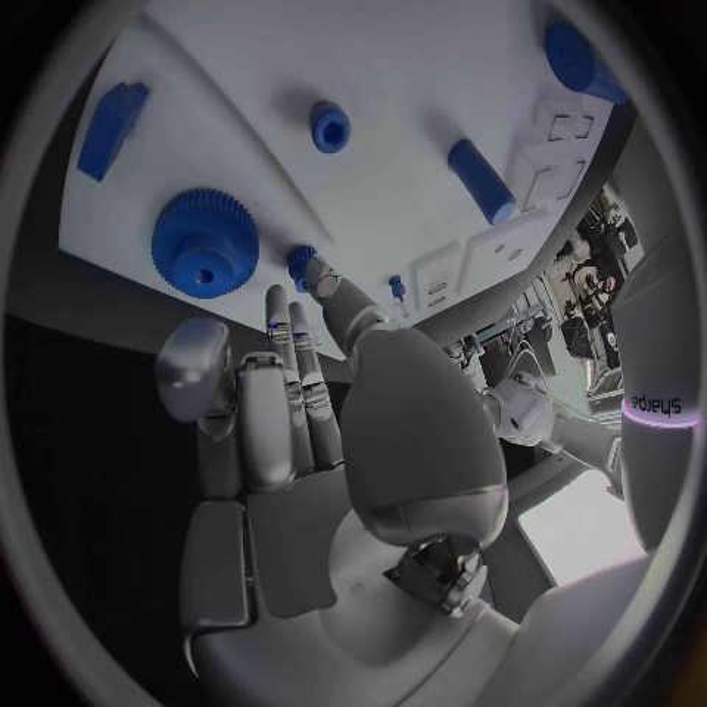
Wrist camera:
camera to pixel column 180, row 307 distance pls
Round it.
13 centimetres
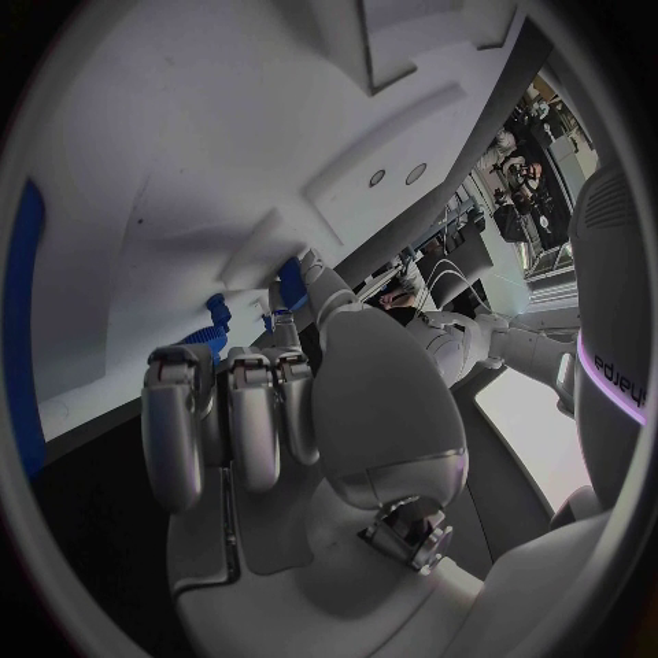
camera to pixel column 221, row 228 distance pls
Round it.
7 centimetres
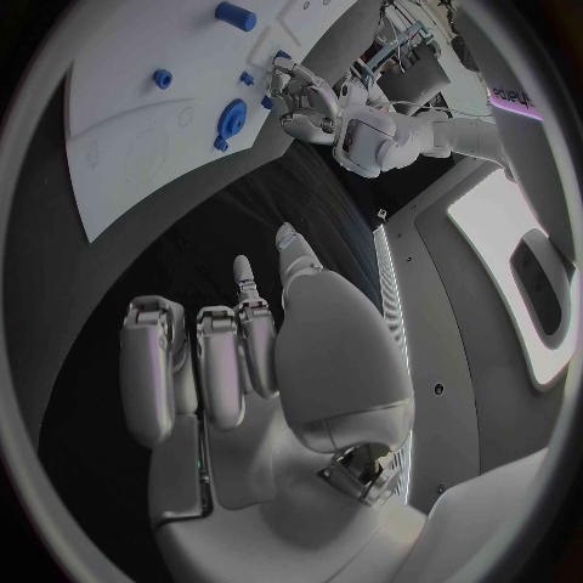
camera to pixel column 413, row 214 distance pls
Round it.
205 centimetres
